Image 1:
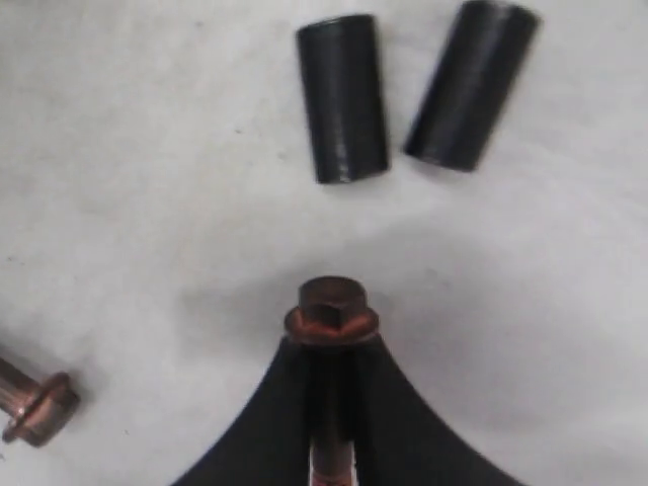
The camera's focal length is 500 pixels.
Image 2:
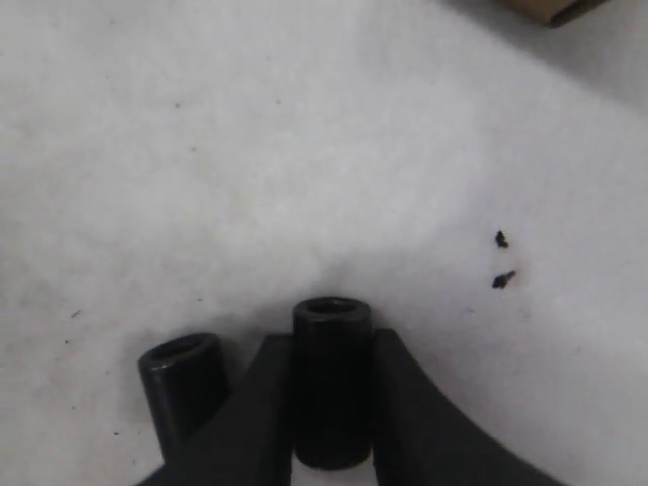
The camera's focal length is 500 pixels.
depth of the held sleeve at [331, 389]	10.3 cm
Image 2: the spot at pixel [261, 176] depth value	11.9 cm
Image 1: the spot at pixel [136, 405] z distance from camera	13.9 cm
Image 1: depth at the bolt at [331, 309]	9.7 cm
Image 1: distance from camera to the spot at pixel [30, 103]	12.0 cm
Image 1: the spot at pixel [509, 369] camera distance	13.8 cm
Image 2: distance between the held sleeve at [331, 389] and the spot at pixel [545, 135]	7.8 cm
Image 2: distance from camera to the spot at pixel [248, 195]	11.9 cm
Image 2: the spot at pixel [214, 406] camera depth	10.8 cm
